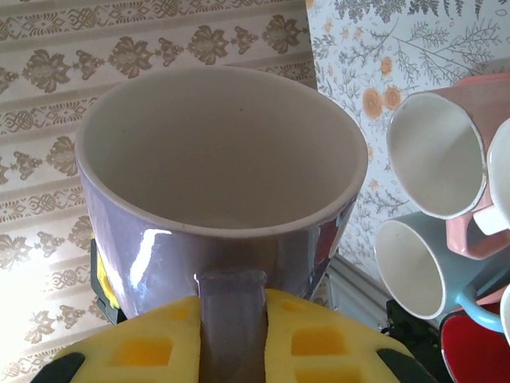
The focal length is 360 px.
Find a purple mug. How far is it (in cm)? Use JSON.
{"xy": [216, 168], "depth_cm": 16.0}
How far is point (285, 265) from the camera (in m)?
0.089
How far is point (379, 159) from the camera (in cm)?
47.4
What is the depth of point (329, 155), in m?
0.127
